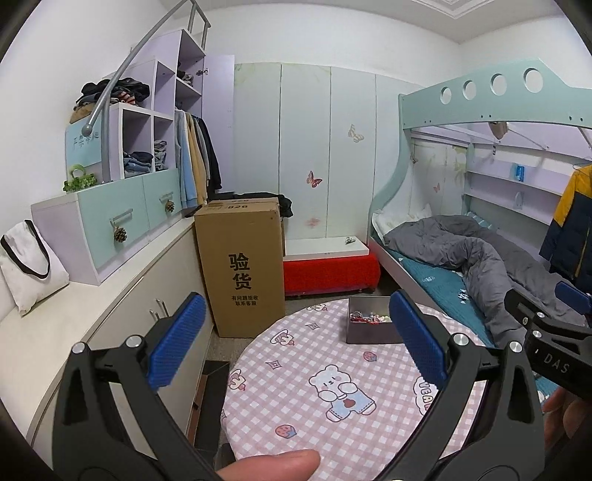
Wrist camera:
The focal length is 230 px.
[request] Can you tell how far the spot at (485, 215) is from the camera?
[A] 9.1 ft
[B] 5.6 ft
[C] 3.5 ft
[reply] B
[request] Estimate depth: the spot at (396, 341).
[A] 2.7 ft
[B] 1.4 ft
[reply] B
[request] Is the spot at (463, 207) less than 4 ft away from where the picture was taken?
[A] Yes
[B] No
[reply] B
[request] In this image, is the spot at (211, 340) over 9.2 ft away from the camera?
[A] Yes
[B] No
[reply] B
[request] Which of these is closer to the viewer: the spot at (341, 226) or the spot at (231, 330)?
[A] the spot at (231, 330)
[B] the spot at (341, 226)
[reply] A
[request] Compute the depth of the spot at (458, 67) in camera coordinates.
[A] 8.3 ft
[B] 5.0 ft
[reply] B
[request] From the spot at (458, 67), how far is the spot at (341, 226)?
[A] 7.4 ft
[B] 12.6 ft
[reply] A
